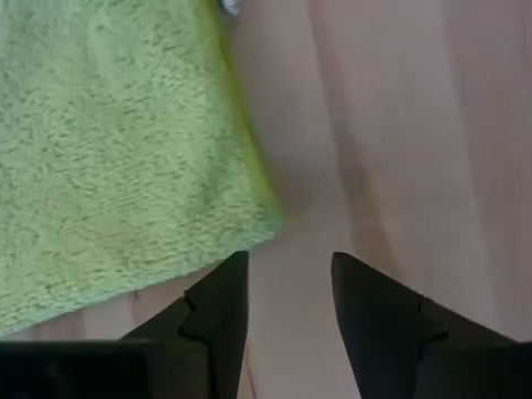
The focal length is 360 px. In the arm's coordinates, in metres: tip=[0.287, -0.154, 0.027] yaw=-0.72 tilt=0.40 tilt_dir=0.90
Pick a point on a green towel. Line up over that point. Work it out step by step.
Green towel: at (82, 183)
Going straight down, the gripper lands at: (287, 259)
Offset right in the picture ≈ -0.077 m
Offset up in the picture ≈ 0.028 m
Picture right, in the arm's axes = (cos(yaw), sin(yaw)) = (cos(-0.72), sin(-0.72)) = (0.752, -0.659)
Picture up, in the arm's axes = (-sin(yaw), cos(yaw)) = (0.659, 0.752)
Move = offset right × picture right + offset up × picture up = -0.077 × (0.752, -0.659) + 0.028 × (0.659, 0.752) = (-0.039, 0.072) m
Target = tip + move = (0.287, -0.154) + (-0.039, 0.072) = (0.248, -0.082) m
Distance to move = √((-0.039)² + 0.072²) = 0.082 m
Lined up before moving (within 0.02 m)? 0.082 ≥ 0.02, so no
